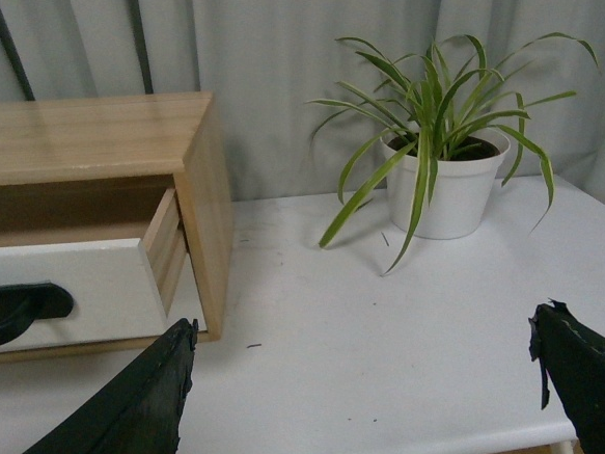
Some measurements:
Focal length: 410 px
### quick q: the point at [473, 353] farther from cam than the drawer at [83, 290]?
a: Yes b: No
a

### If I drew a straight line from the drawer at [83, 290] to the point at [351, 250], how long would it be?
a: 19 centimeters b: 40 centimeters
b

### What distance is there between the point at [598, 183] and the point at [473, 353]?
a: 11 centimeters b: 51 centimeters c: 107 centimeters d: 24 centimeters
b

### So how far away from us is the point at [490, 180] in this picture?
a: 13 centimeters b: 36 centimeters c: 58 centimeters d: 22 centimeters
c

